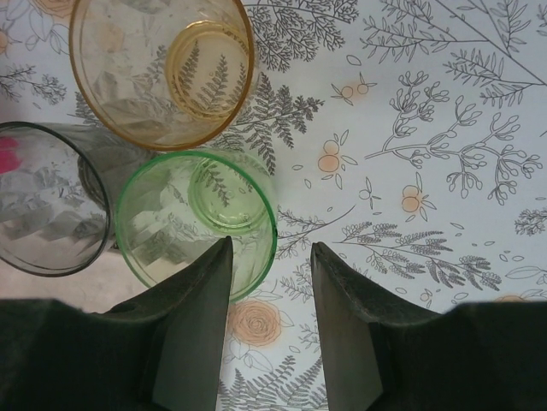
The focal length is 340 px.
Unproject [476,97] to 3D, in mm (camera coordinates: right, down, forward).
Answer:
(115, -61, 191)

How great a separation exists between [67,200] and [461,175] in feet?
0.858

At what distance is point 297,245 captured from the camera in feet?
0.747

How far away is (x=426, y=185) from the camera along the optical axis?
20.8 cm

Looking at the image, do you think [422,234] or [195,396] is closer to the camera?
[195,396]

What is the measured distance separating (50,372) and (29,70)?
9.68 inches

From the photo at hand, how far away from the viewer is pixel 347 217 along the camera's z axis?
0.717 ft

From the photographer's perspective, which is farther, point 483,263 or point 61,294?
point 61,294

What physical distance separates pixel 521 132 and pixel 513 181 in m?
0.029

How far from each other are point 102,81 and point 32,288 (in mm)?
196

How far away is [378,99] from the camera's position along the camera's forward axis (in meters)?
0.197

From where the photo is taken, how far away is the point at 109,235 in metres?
0.153

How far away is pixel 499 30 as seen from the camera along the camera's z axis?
0.181 metres

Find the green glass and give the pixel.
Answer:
[197, 218]

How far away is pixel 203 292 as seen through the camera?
89 millimetres

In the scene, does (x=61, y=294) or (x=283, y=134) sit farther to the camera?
(x=61, y=294)

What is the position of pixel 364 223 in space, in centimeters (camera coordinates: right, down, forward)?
(5.8, 1.3, 21.8)

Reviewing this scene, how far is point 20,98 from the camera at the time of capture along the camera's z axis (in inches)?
8.62
